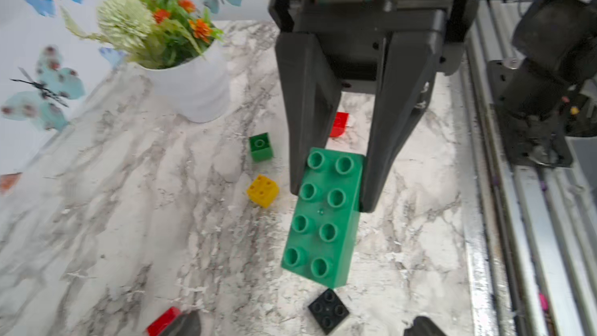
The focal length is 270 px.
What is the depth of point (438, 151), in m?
0.38
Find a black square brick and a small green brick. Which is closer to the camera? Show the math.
Black square brick: pixel (327, 311), depth ≈ 28.3 cm
Small green brick: pixel (260, 147), depth ≈ 39.6 cm
Compare the depths: 28.3 < 39.6
Answer: black square brick
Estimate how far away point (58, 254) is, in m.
0.36
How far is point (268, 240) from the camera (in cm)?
34.0
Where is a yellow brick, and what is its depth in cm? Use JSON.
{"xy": [262, 190], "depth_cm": 35.6}
